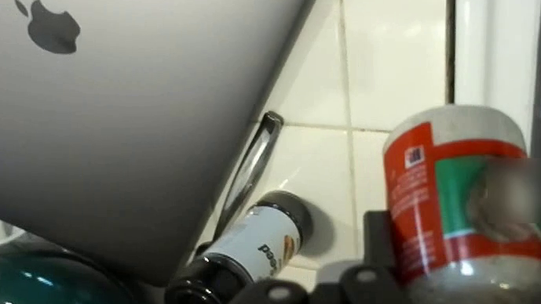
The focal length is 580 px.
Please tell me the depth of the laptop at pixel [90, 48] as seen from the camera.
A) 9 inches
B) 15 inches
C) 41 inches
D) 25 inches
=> B
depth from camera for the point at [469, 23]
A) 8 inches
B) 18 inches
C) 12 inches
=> C
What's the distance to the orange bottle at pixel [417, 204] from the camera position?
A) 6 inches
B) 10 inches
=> A
